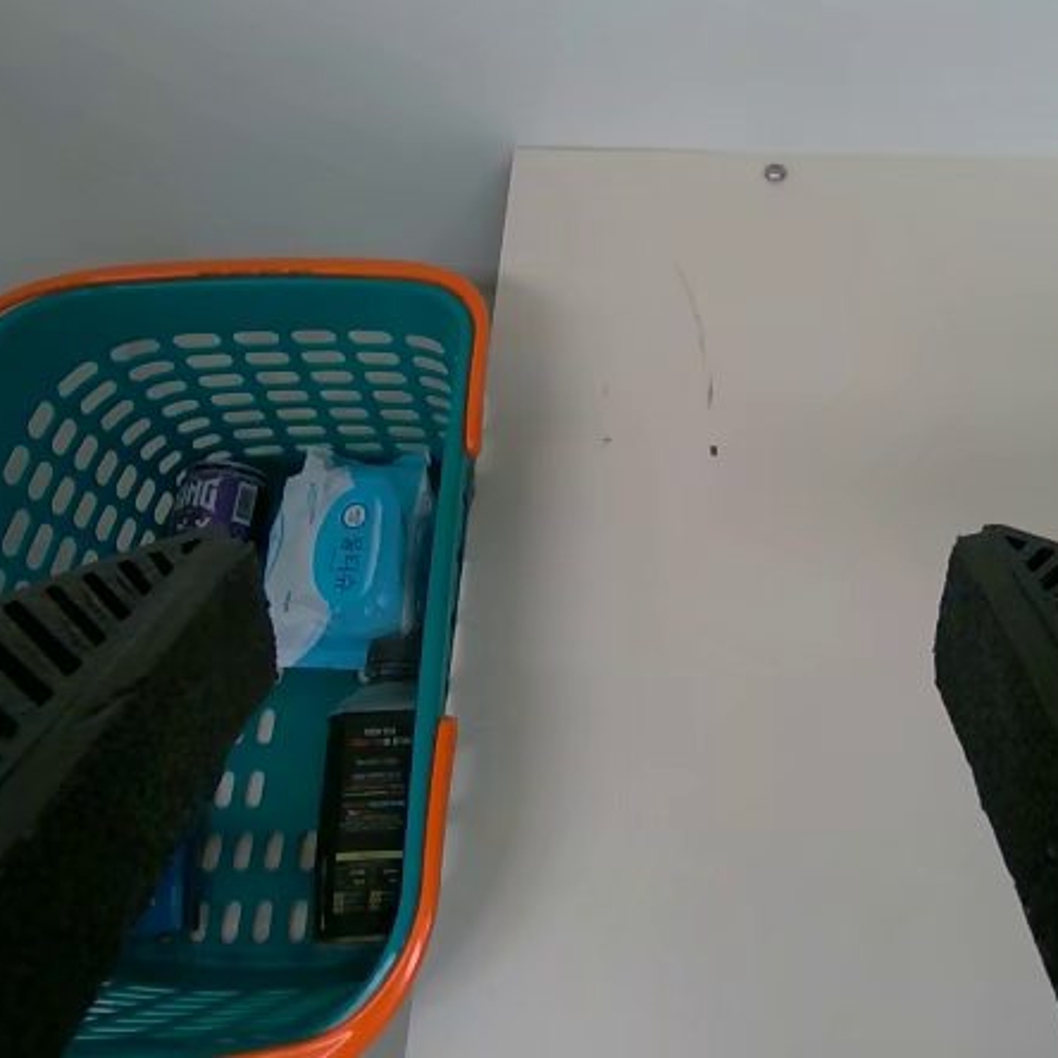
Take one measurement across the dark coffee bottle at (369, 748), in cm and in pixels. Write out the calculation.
Physical size ≈ 16.4 cm
Edge pixels: (354, 938), (378, 638)
Size in the image = √((378 − 354)² + (938 − 638)²) = 301 px
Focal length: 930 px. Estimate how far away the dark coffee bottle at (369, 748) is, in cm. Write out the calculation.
Distance from the camera = focal length × physical size / size in the image = 930 × 16.4 / 301 = 50.7 cm
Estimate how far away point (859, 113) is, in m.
0.583
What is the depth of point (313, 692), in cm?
58.0
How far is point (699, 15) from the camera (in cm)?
52.4
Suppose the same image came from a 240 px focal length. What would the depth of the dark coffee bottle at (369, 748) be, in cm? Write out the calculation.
Distance from the camera = focal length × physical size / size in the image = 240 × 16.4 / 301 = 13.1 cm
